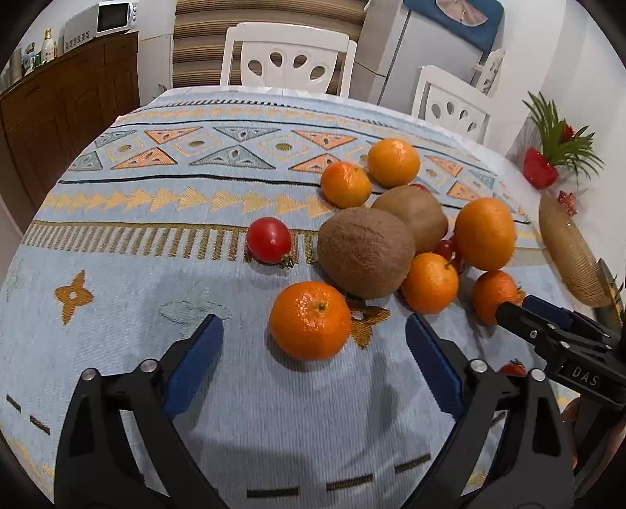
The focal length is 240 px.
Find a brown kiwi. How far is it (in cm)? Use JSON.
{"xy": [366, 249], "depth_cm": 12.9}
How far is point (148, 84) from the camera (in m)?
1.17
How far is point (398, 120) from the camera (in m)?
0.44
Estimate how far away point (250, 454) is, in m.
0.09
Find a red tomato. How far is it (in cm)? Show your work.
Position in the image: (268, 239)
Edge pixels: (268, 217), (268, 263)
Apparent size = 263 - 217 = 46 px
Real size ~ 2.9 cm
Depth = focal length * real size / apparent size = 240 * 2.9 / 46 = 15.1 cm
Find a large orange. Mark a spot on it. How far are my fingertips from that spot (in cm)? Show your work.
Where the fingertips would meet: at (312, 314), depth ~ 13.1 cm
Large orange: at (309, 317), depth ~ 10.8 cm
Ahead = object depth - fingertip depth = 10.8 - 13.1 = -2.3 cm
Right of the fingertips ~ -0.1 cm
Down from the fingertips ~ -0.4 cm
Distance = sqrt(ahead**2 + right**2 + down**2) = sqrt((-2.3)**2 + (-0.1)**2 + (-0.4)**2) = 2.3 cm
